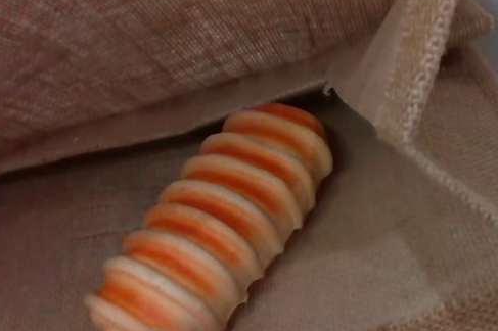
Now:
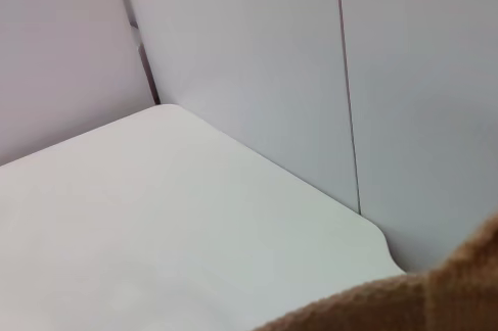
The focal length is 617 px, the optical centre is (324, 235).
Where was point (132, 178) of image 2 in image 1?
out of view
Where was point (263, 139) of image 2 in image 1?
out of view
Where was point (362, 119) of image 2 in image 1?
out of view
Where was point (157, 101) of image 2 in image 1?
out of view
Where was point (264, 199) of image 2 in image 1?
out of view
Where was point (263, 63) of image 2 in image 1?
out of view
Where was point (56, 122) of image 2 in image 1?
out of view
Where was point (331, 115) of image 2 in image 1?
out of view
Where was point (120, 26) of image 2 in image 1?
out of view
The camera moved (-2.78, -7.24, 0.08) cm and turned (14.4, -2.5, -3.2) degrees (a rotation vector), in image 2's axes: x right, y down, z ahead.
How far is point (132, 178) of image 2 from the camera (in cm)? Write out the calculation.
Match in image 1: out of view, so can't triangulate
Depth by eye ≈ 62.0 cm
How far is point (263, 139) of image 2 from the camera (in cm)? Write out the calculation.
Match in image 1: out of view, so can't triangulate
Depth by eye ≈ 60.5 cm
